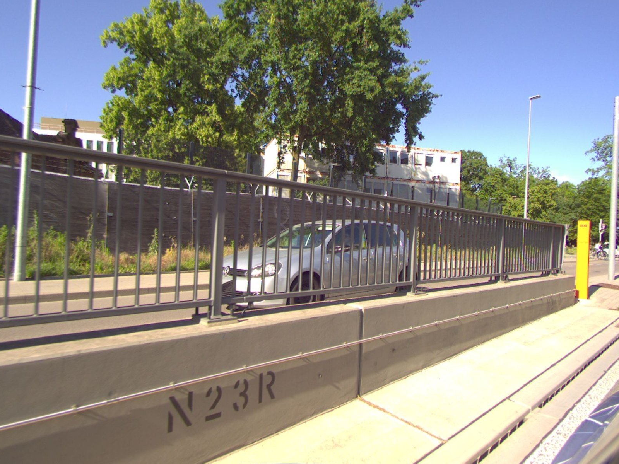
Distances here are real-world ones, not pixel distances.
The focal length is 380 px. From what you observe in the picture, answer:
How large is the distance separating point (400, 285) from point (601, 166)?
87878 millimetres

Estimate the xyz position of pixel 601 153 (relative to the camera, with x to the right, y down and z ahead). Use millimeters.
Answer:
(54888, -14265, 75079)

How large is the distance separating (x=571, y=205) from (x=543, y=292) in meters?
67.0

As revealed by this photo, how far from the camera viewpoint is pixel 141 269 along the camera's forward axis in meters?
9.29

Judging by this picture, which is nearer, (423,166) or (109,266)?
(109,266)

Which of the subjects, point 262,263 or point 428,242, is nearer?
point 428,242

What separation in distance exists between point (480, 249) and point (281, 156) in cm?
2152

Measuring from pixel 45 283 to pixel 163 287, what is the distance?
83.6 inches

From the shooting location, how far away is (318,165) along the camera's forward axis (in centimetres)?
3169

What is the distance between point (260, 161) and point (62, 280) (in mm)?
32880

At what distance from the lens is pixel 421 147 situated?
34.3 m

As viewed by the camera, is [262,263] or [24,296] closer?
[262,263]

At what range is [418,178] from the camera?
34307 mm

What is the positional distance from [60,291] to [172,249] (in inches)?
172

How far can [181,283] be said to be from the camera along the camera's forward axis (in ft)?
25.7

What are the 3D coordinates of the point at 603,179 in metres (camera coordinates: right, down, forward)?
(49.16, -8.46, 66.96)

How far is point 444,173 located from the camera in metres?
35.3

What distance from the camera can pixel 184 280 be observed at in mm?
8234

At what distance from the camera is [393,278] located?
6868 mm

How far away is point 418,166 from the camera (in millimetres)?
34255

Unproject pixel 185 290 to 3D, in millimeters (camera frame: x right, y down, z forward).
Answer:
(-2506, 1129, 7663)

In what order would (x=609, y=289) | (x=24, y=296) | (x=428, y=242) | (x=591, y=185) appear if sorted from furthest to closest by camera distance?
(x=591, y=185) → (x=609, y=289) → (x=24, y=296) → (x=428, y=242)

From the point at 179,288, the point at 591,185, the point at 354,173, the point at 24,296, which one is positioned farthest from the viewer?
the point at 591,185
